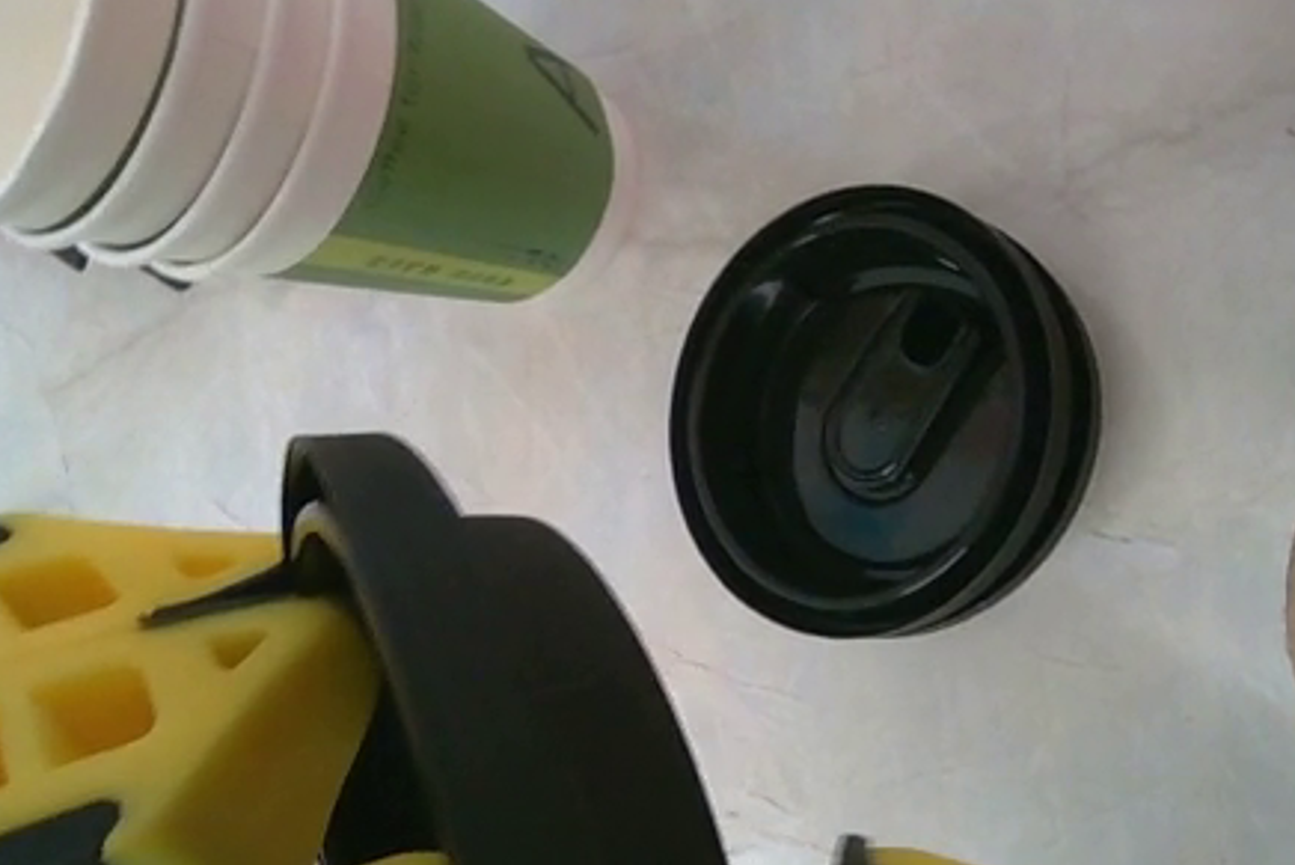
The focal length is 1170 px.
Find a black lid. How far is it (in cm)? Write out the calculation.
Position in the image: (883, 414)
Endpoints: (885, 188), (885, 634)
Apparent span = 634 - 188 = 446 px
Real span ~ 8.7 cm
Depth = focal length * real span / apparent span = 1170 * 8.7 / 446 = 22.8 cm
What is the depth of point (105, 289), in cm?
47.2
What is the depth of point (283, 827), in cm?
11.6
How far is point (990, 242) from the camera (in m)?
0.213
